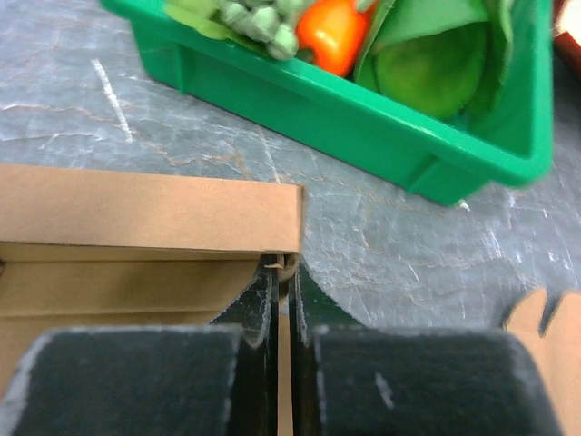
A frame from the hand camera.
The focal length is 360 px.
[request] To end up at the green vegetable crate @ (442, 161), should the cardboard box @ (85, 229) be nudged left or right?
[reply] Right
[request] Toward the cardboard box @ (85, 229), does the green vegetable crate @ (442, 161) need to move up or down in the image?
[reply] Down
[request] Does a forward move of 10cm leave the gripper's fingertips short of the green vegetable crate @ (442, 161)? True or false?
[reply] False
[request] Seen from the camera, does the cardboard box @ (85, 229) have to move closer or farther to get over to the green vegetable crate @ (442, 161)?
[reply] Farther
